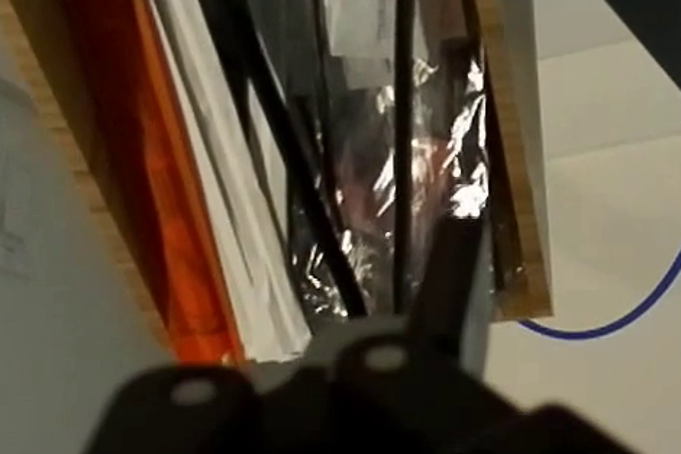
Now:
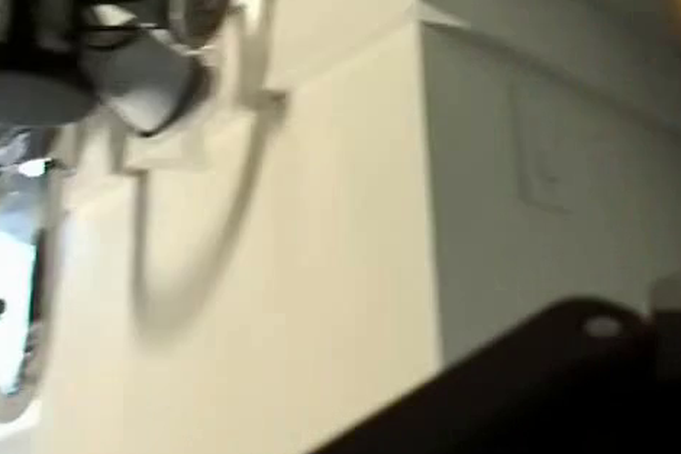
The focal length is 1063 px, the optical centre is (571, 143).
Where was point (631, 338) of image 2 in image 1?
on the gripper
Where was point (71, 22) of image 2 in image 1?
out of view
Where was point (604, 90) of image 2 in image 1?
hidden
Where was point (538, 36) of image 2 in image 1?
hidden
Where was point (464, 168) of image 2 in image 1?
out of view
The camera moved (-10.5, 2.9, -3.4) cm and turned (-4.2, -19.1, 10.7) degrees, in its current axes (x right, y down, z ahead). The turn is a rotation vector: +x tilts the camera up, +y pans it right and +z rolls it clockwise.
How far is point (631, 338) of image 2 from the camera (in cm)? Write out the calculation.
In image 1: it moves with the camera, so can't triangulate
Depth by eye ≈ 12.0 cm
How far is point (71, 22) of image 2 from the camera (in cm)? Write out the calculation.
In image 1: out of view, so can't triangulate
Depth by eye ≈ 51.5 cm
